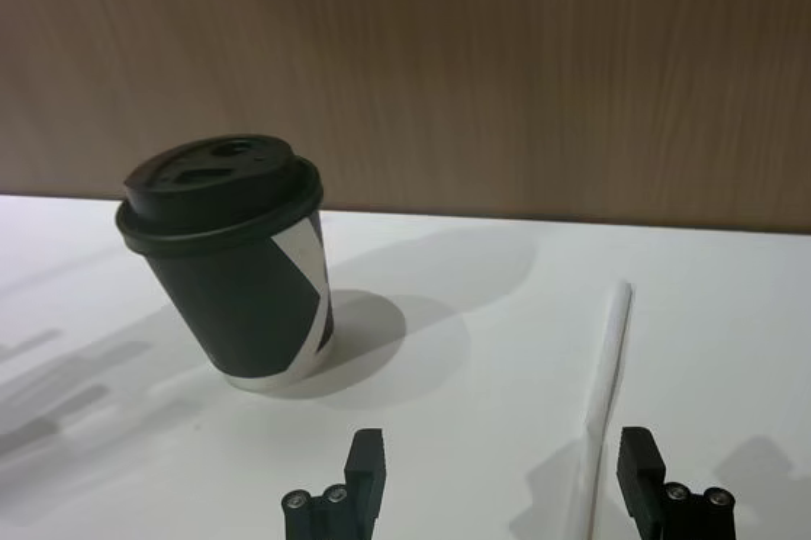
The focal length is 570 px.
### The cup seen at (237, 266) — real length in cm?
12.1 centimeters

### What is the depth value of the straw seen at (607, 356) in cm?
29.5 centimeters

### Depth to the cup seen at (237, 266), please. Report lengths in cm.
23.8 centimeters

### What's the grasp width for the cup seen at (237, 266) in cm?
7.3 centimeters

